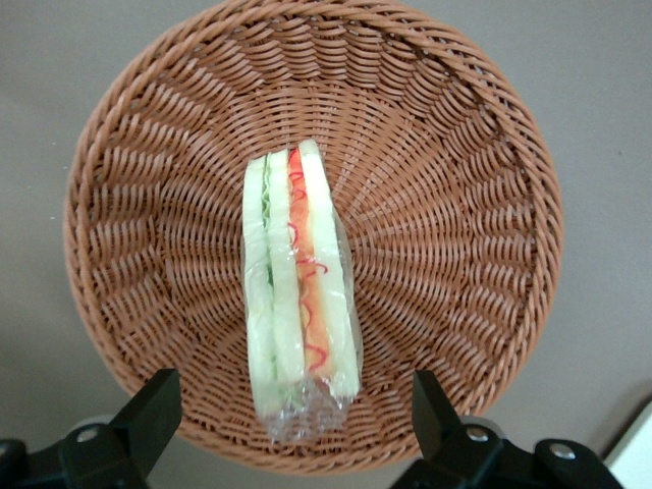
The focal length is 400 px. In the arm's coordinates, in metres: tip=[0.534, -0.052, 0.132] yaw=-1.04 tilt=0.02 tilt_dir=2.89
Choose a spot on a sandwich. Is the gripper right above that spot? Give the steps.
Sandwich: at (296, 294)
Spot straight below the gripper: (300, 369)
Offset right in the image ≈ -0.003 m
Offset up in the image ≈ 0.026 m
Image right, in the arm's axes = (cos(yaw), sin(yaw)) = (cos(-1.04), sin(-1.04)) = (0.506, -0.862)
Image up, in the arm's axes = (-sin(yaw), cos(yaw)) = (0.862, 0.506)
Move = offset right × image right + offset up × image up = -0.003 × (0.506, -0.862) + 0.026 × (0.862, 0.506) = (0.021, 0.016) m
New position = tip + move = (0.534, -0.052) + (0.021, 0.016) = (0.555, -0.036) m
Distance to move = √(0.021² + 0.016²) = 0.026 m
Lined up (within 0.02 m)? 0.026 ≥ 0.02, so no
